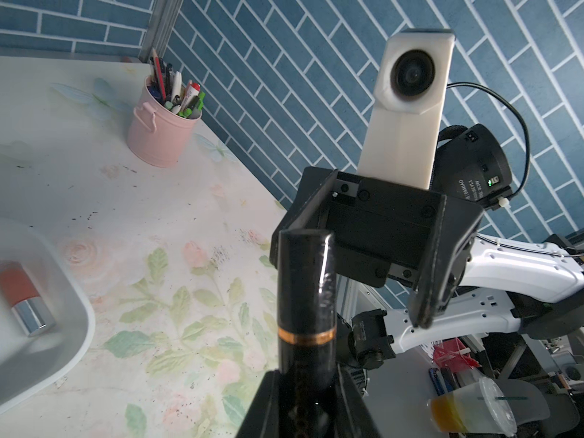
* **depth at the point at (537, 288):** 28.8 cm.
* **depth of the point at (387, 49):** 12.9 cm.
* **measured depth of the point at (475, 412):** 54.7 cm.
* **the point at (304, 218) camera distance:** 13.1 cm.
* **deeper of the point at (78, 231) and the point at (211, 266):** The point at (211, 266).
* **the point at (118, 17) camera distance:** 55.2 cm.
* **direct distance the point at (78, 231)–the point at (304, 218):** 35.7 cm.
